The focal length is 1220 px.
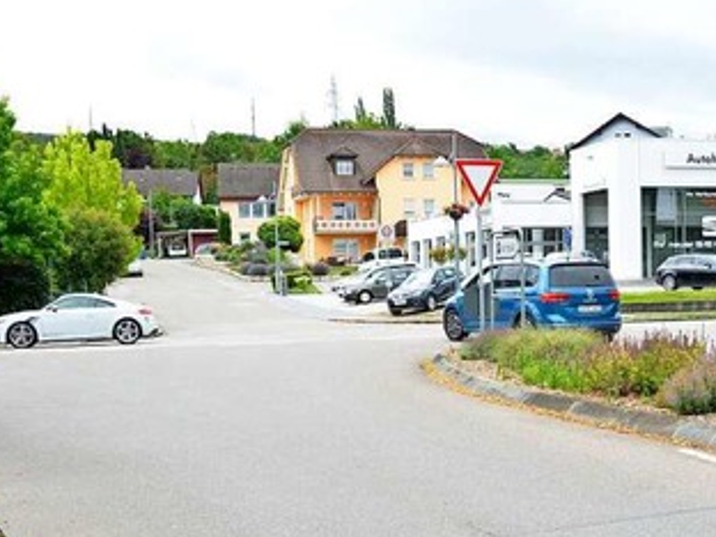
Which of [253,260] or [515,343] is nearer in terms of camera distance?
[515,343]

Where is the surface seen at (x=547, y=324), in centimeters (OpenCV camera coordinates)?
(355, 105, 2259)

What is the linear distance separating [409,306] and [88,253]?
13216mm

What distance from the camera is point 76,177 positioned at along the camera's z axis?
232 ft

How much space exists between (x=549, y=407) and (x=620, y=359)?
0.99 meters

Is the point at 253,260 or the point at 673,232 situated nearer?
the point at 673,232

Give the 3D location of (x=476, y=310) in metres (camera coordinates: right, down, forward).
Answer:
(2.46, 0.88, 25.15)

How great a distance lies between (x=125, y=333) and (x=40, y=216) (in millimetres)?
6247

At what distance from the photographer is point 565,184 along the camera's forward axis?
65391 mm

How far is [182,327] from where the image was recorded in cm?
3959

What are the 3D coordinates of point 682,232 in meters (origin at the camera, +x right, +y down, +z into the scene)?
(15.06, -1.66, 55.60)

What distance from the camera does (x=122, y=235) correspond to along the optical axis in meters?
49.0

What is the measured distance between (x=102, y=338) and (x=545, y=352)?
19902 millimetres

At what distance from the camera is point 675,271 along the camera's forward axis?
4679 centimetres

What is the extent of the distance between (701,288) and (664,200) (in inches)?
371

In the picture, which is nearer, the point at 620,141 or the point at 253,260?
the point at 620,141

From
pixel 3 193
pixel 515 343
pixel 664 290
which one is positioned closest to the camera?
pixel 515 343

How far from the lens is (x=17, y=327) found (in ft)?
104

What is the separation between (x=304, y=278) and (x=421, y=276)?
2330 cm

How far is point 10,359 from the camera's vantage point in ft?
85.1

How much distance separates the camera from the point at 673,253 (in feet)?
182

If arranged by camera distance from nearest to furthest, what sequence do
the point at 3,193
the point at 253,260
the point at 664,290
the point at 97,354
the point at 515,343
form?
1. the point at 515,343
2. the point at 97,354
3. the point at 3,193
4. the point at 664,290
5. the point at 253,260

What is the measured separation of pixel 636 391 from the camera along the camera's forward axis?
12.8 m
